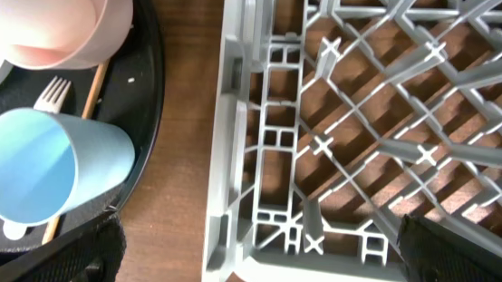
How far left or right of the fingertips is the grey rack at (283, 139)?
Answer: Right: 17 millimeters.
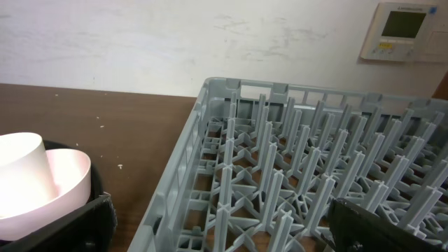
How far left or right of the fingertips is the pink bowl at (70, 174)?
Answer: Left: 207 millimeters.
